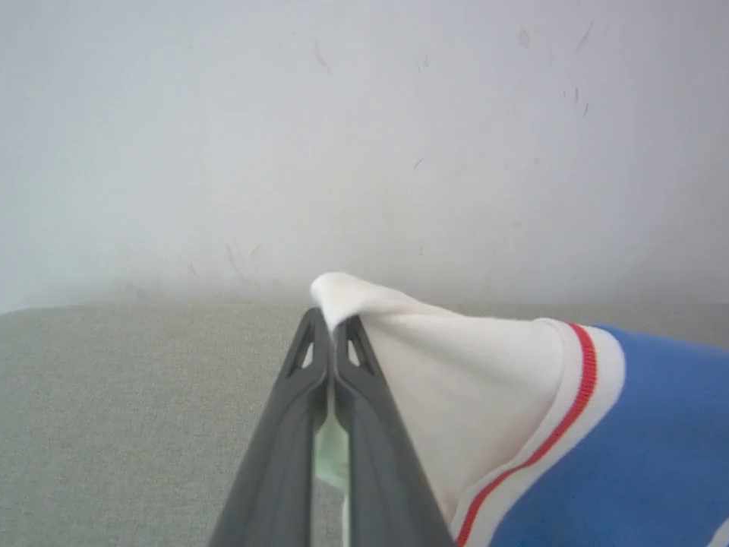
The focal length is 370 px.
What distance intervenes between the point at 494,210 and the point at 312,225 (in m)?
0.241

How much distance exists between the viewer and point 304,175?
0.449 meters

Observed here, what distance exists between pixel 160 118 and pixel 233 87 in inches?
3.58

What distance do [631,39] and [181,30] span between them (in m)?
0.444

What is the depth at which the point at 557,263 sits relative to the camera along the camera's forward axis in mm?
569

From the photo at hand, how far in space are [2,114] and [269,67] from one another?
0.304 m

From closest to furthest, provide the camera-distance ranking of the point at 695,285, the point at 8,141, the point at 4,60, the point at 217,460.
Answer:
the point at 217,460
the point at 4,60
the point at 8,141
the point at 695,285

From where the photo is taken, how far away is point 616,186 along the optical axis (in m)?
0.487

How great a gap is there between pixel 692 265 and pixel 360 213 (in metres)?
0.529

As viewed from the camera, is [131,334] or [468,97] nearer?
[131,334]

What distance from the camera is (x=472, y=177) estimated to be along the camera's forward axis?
46.6 centimetres

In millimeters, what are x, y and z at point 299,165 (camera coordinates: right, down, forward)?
(-78, -127, 440)

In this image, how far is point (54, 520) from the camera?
0.214m

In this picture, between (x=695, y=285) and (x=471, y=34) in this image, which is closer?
(x=471, y=34)

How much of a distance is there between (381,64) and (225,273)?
352 mm

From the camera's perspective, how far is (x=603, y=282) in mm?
604

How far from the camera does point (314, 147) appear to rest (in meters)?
0.426

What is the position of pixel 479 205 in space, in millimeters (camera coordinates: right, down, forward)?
(147, -88, 493)

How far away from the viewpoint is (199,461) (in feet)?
0.822

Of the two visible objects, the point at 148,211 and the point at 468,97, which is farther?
the point at 148,211

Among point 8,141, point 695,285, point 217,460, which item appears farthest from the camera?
point 695,285

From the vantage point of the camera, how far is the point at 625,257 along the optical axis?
1.877 ft

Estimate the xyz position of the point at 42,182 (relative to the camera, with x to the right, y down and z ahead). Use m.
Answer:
(-0.398, -0.112, 0.429)
